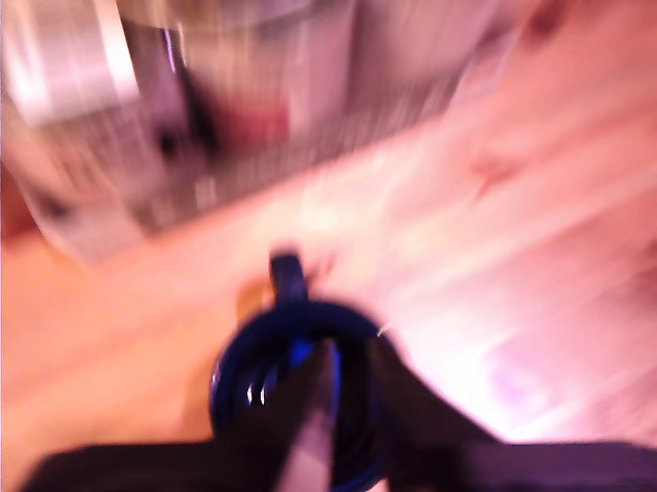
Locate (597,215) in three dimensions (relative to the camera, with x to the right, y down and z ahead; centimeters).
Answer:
(19.3, -2.2, 33.4)

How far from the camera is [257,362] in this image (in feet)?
0.78

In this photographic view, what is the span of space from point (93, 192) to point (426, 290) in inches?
8.35

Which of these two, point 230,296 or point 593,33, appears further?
point 593,33

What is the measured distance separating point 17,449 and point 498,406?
0.944ft

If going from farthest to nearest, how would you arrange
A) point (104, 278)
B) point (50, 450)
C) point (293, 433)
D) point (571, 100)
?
point (571, 100), point (104, 278), point (50, 450), point (293, 433)

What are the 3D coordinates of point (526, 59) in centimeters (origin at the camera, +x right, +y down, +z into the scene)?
(16.4, -15.4, 38.7)

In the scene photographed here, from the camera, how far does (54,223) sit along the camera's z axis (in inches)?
10.59

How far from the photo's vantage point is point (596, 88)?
377 mm

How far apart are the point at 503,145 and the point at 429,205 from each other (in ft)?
0.26

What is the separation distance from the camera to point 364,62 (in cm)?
27.5

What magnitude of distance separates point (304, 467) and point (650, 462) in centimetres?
5.7

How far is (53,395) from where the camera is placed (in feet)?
0.94

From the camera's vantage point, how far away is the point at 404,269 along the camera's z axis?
12.55 inches

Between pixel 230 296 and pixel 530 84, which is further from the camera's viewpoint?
pixel 530 84

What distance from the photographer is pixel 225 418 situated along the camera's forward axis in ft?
0.72

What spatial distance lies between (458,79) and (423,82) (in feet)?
0.12

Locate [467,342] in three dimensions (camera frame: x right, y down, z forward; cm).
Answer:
(9.0, 6.2, 30.0)

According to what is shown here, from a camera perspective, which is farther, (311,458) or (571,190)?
(571,190)

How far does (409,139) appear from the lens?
1.172 ft

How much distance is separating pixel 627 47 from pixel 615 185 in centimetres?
13.9

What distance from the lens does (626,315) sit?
30.7 cm

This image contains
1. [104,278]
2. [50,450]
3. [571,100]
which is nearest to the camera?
[50,450]
